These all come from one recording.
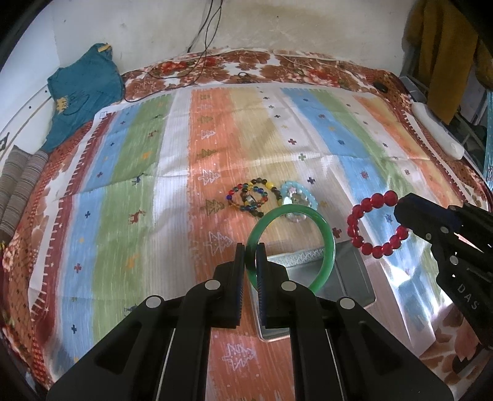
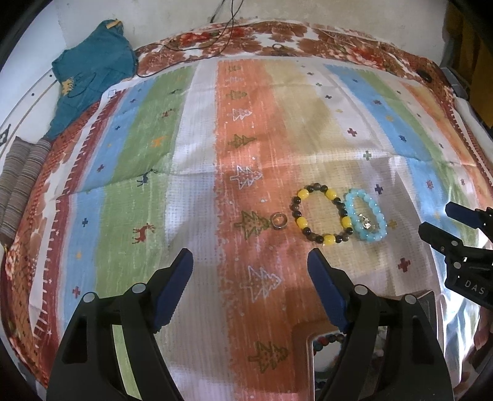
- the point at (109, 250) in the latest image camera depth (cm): 19.8
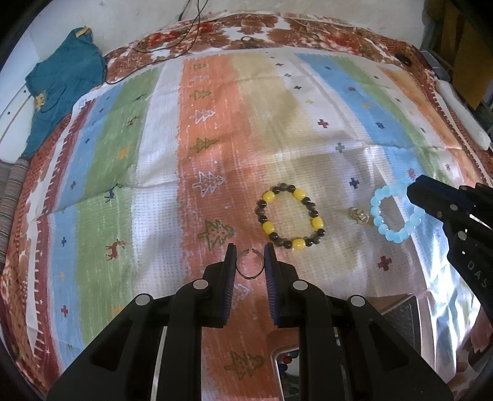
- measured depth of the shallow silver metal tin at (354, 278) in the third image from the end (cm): 20.0
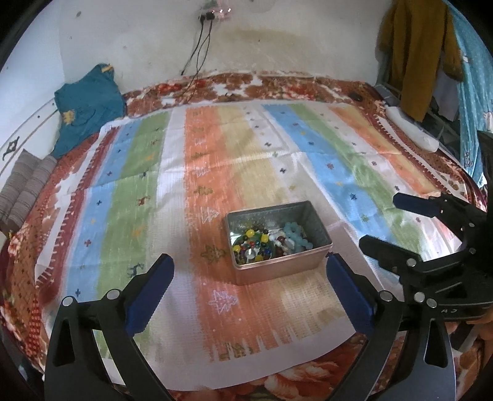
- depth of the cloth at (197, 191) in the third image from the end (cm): 23.4
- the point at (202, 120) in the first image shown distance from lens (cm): 44.3
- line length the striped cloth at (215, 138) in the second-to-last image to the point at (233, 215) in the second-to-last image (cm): 12.2
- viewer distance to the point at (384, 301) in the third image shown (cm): 15.8
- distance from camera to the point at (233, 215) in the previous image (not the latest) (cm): 21.6
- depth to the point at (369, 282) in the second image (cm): 17.5
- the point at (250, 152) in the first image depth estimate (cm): 38.0
